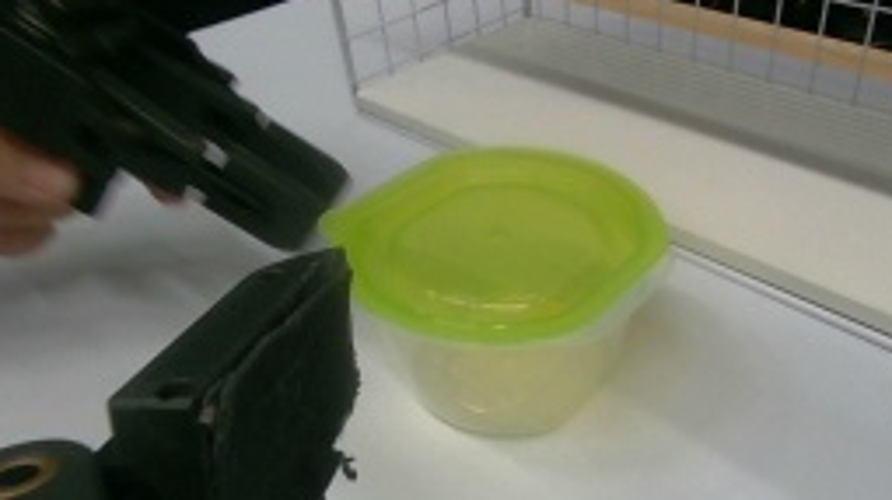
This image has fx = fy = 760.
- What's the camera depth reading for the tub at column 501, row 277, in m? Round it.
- 0.24 m
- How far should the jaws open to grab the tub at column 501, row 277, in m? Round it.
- 0.10 m
